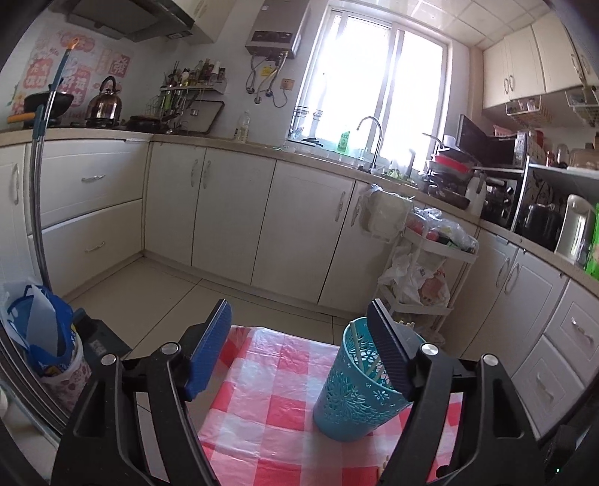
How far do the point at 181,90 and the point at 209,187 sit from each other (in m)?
0.95

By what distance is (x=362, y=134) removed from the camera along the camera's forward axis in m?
1.48

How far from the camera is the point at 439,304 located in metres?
0.91

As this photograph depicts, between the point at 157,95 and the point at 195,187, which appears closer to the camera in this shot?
the point at 195,187

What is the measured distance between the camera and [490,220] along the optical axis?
1016 mm

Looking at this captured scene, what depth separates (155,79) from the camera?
1203mm

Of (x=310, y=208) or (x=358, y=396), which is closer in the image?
(x=358, y=396)

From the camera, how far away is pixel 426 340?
0.97 m

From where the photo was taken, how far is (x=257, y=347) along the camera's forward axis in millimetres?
385

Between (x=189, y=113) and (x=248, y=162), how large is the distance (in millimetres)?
817

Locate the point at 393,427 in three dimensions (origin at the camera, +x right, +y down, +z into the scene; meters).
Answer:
(0.154, 0.299, 0.259)

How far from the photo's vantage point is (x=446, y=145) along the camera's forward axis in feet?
3.92

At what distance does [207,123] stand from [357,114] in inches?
42.38

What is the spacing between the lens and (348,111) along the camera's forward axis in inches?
57.31

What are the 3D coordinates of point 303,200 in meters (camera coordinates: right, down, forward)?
(0.024, -0.196, 1.054)

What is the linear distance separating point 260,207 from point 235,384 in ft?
2.90

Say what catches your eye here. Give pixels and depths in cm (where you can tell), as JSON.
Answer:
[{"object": "blue bag", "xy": [37, 329]}, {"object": "holder", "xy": [351, 393], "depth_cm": 20.4}]

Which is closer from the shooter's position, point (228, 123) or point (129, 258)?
point (129, 258)
